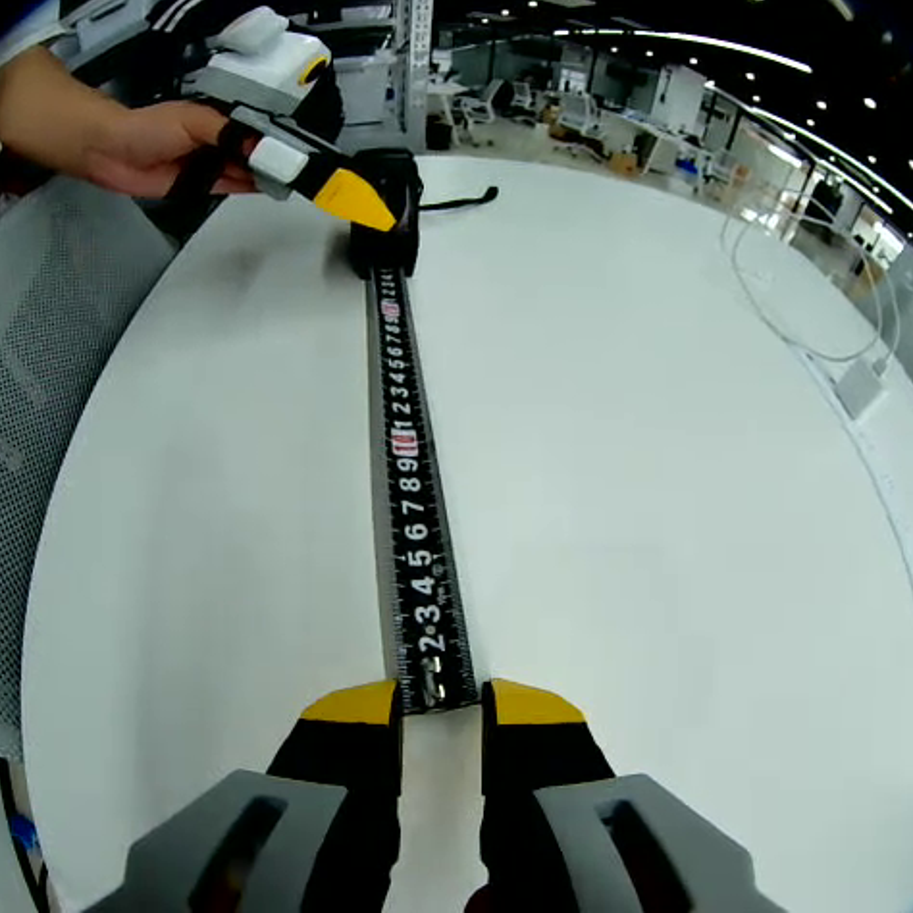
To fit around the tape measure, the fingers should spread 25 mm.
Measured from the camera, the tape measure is 134 mm away.
